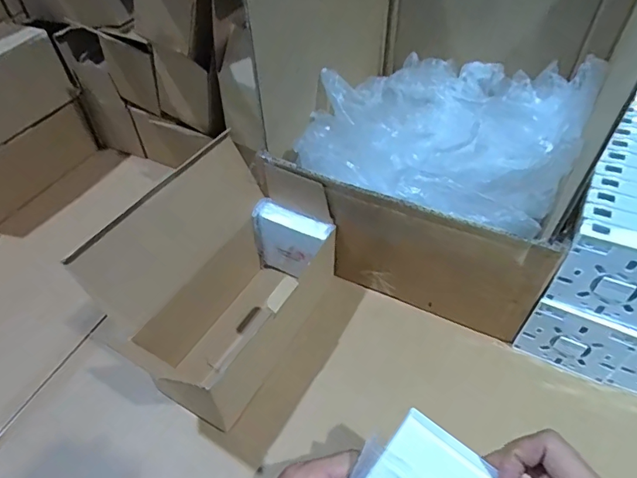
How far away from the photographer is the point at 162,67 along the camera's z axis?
1.844ft

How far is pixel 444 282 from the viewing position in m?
0.475

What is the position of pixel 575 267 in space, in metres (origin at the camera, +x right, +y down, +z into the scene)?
(0.216, 0.024, 0.383)

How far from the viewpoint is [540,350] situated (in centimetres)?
46.5

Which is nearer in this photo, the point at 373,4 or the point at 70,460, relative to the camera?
the point at 70,460

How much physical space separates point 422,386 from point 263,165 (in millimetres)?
280

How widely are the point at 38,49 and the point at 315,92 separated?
15.83 inches

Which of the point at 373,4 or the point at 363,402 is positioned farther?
the point at 373,4

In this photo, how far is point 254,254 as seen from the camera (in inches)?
21.17

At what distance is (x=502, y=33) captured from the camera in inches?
22.10

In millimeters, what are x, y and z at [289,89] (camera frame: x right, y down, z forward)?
(-31, -160, 473)

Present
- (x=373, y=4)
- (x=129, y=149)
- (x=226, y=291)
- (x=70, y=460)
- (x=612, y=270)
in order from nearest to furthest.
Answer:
(x=612, y=270) < (x=70, y=460) < (x=226, y=291) < (x=373, y=4) < (x=129, y=149)

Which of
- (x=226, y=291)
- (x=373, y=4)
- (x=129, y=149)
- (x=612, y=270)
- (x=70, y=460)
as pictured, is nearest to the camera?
(x=612, y=270)

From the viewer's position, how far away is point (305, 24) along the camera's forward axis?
444mm

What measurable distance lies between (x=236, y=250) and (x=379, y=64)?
354 mm

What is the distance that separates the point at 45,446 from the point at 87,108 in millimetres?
494

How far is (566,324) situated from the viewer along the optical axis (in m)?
0.424

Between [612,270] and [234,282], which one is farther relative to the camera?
[234,282]

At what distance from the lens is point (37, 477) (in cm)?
39.4

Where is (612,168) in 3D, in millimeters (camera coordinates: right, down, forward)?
(263, -63, 408)

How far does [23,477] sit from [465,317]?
46.1 cm

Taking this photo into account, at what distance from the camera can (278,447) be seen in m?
0.413

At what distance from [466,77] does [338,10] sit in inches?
7.49
